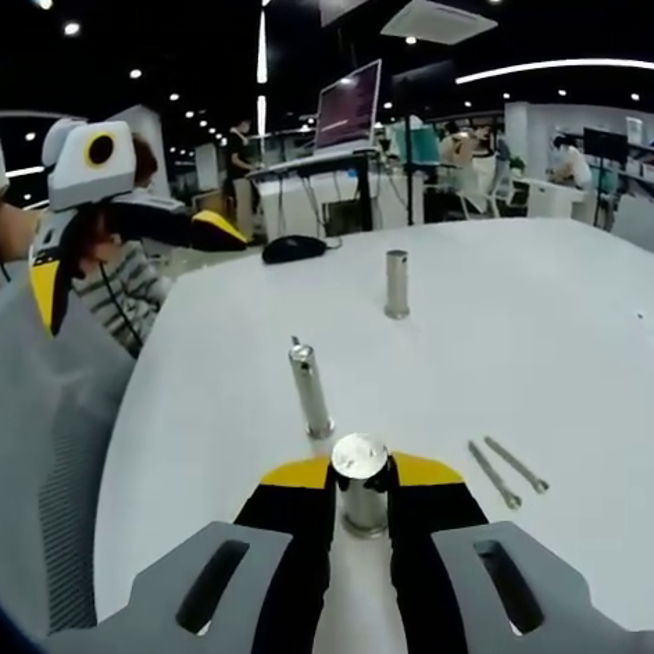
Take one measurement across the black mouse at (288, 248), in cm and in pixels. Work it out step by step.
Actual size ≈ 10.4 cm
Endpoints: (263, 252), (325, 243)
Size in pixels = √((325 - 263)² + (252 - 243)²) = 63 px
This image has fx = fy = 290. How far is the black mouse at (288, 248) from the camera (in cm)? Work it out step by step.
Depth = focal length × actual size / size in pixels = 290 × 10.4 / 63 = 47.9 cm
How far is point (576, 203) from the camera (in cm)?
258.8
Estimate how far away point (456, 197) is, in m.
2.02
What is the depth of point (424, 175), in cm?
191.2
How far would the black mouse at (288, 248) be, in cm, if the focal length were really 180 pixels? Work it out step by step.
Depth = focal length × actual size / size in pixels = 180 × 10.4 / 63 = 29.7 cm
